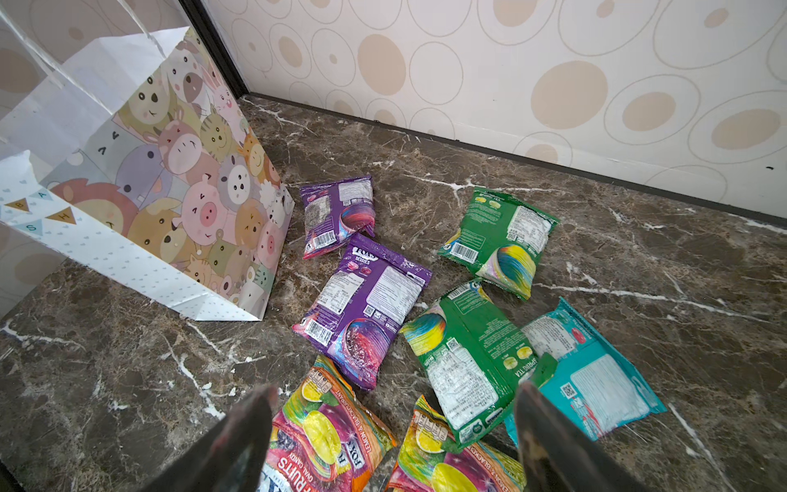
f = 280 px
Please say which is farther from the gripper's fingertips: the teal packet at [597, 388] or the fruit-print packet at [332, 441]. the teal packet
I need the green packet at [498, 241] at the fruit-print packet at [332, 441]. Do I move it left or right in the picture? left
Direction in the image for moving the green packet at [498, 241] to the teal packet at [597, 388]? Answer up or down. down
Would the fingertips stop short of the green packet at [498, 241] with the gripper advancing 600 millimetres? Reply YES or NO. NO
